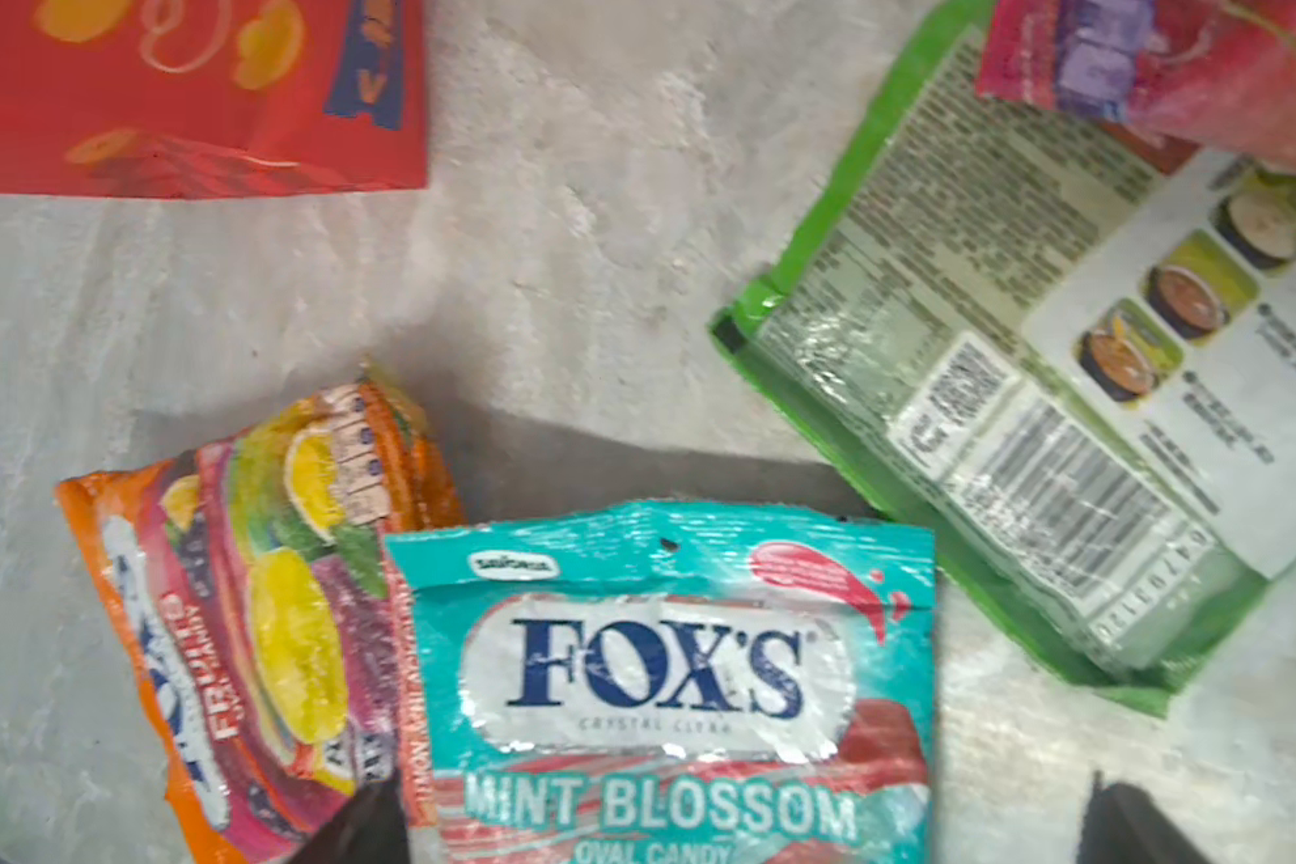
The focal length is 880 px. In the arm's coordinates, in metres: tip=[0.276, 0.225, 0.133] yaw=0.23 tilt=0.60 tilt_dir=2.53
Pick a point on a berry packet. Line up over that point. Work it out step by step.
Berry packet: at (670, 708)
Spot straight below the gripper: (947, 558)
Gap right in the picture ≈ -0.066 m
Gap up in the picture ≈ -0.040 m
Picture right, in the arm's axes = (cos(yaw), sin(yaw)) = (cos(0.23), sin(0.23)) = (0.974, 0.228)
Picture up, in the arm's axes = (-sin(yaw), cos(yaw)) = (-0.228, 0.974)
Move = gap right * picture right + gap up * picture up = -0.066 * (0.974, 0.228) + (-0.040) * (-0.228, 0.974) = (-0.055, -0.054) m
Target = tip + move = (0.276, 0.225) + (-0.055, -0.054) = (0.221, 0.171) m
Distance to move = sqrt((-0.055)^2 + (-0.054)^2) = 0.077 m
Lined up before the move (within 0.02 m)? 0.077 >= 0.02, so no
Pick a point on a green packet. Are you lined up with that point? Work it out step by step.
Green packet: at (1106, 348)
Spot straight below the gripper: (947, 558)
Gap right in the picture ≈ 0.032 m
Gap up in the picture ≈ 0.044 m
Picture right, in the arm's axes = (cos(yaw), sin(yaw)) = (cos(0.23), sin(0.23)) = (0.974, 0.228)
Picture up, in the arm's axes = (-sin(yaw), cos(yaw)) = (-0.228, 0.974)
Move = gap right * picture right + gap up * picture up = 0.032 * (0.974, 0.228) + 0.044 * (-0.228, 0.974) = (0.021, 0.050) m
Target = tip + move = (0.276, 0.225) + (0.021, 0.050) = (0.297, 0.275) m
Distance to move = sqrt(0.021^2 + 0.050^2) = 0.054 m
Lined up (within 0.02 m)? 0.054 >= 0.02, so no
